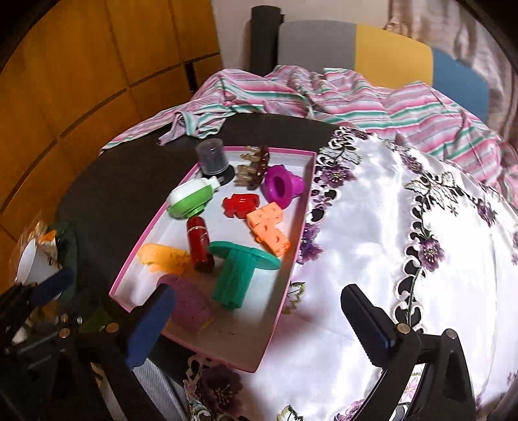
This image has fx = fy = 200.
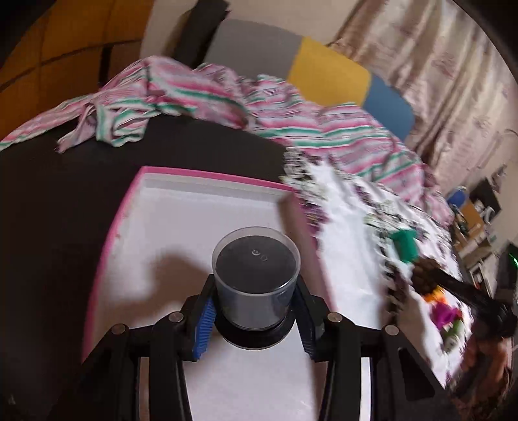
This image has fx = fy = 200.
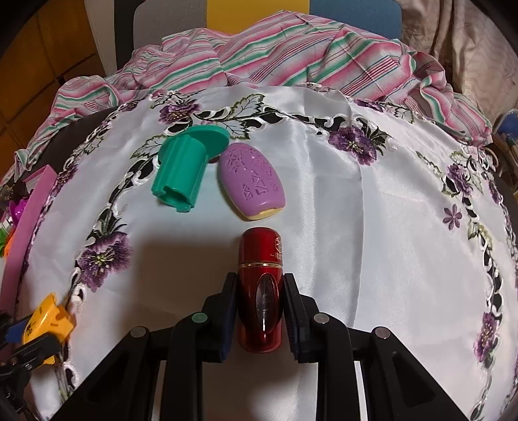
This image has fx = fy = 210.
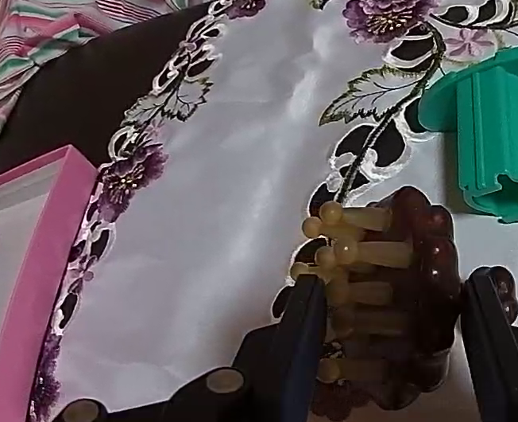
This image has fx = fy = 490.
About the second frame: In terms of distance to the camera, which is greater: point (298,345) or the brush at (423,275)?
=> brush at (423,275)
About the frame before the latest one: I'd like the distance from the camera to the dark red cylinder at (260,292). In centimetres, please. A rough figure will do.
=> 10
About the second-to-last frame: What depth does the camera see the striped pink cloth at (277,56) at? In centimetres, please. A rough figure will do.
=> 40
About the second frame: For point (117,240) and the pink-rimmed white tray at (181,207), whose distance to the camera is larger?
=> pink-rimmed white tray at (181,207)
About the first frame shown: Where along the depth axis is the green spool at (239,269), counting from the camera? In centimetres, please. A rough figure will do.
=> 18
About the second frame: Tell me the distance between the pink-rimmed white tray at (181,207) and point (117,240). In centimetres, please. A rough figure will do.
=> 8
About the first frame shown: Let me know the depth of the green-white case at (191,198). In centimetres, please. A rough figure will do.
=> 24
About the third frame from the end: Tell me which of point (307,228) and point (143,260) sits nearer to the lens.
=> point (143,260)
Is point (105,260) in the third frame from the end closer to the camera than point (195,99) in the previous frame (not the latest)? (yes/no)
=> yes
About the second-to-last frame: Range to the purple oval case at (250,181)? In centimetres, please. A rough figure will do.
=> 15
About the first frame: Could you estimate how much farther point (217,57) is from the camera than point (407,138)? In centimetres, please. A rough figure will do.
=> 51
